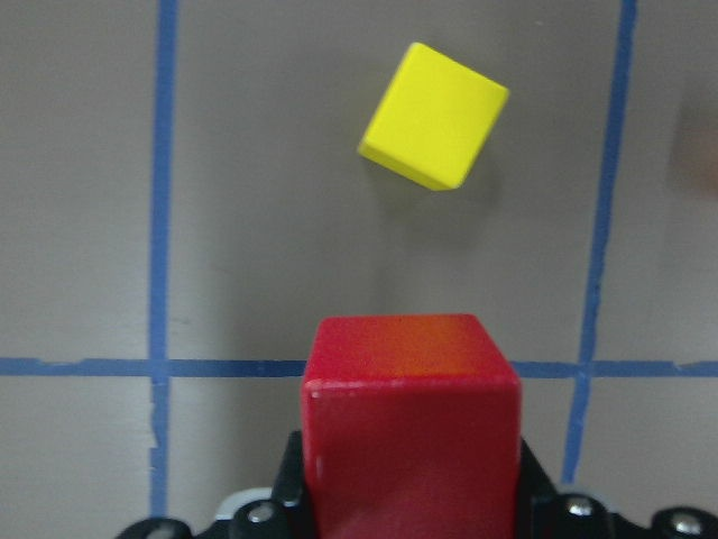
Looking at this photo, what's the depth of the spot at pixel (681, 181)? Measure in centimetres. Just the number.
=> 29.4
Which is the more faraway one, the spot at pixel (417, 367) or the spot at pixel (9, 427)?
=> spot at pixel (9, 427)
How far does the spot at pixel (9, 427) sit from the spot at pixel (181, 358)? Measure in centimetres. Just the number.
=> 10.2
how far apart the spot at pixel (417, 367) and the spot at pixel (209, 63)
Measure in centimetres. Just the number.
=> 22.2
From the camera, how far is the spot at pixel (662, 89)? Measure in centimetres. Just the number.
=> 28.7
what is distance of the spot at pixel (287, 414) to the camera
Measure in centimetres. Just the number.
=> 29.6
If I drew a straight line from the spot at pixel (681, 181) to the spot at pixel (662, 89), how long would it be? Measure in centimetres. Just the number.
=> 5.2
